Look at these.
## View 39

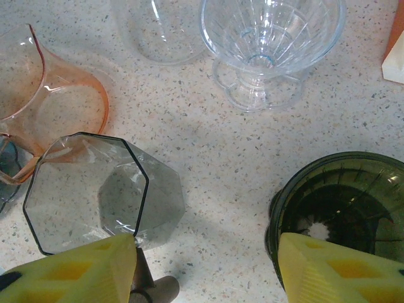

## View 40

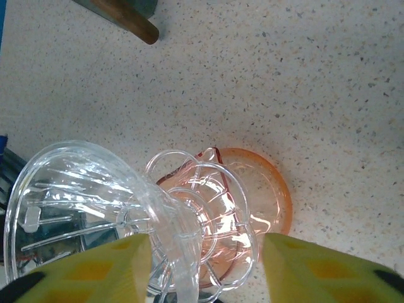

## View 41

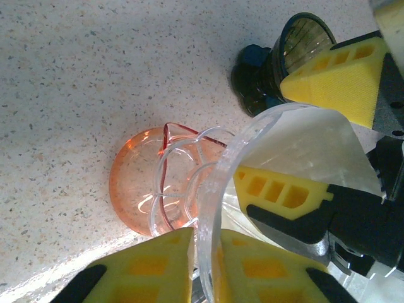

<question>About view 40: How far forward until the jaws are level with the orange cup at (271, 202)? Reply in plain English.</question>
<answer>11 centimetres more.</answer>
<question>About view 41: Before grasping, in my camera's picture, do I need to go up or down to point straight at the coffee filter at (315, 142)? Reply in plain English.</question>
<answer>Up in the wrist-cam view.</answer>
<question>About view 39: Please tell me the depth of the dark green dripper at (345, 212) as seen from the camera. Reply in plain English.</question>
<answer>About 20 centimetres from the camera.</answer>
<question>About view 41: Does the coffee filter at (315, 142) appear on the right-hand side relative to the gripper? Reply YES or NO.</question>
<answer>YES</answer>
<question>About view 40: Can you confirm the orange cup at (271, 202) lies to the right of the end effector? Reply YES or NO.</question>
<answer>YES</answer>
